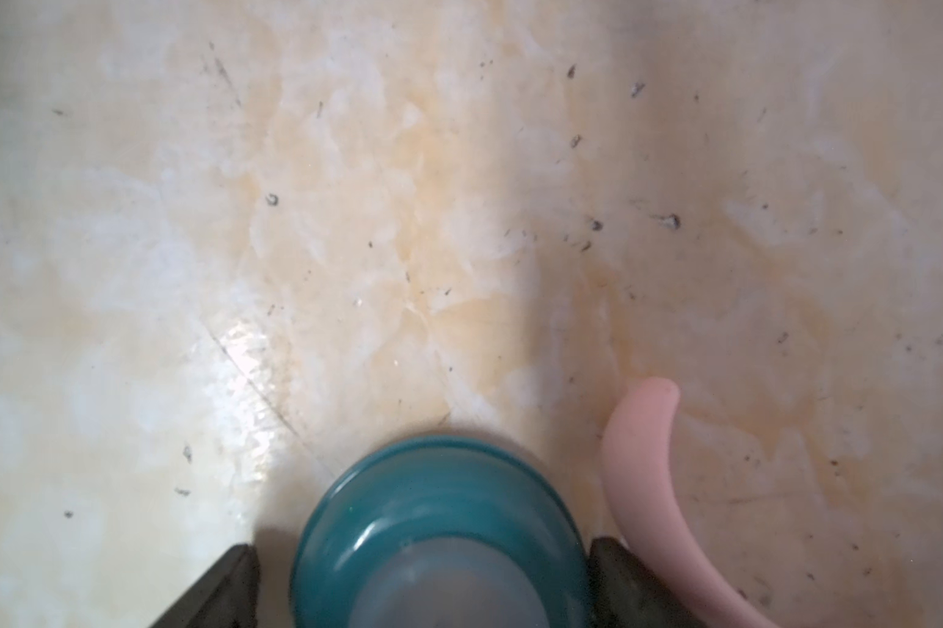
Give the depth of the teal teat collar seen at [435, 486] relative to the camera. 8.2 cm
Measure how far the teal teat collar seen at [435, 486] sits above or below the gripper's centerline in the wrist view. 2.8 cm up
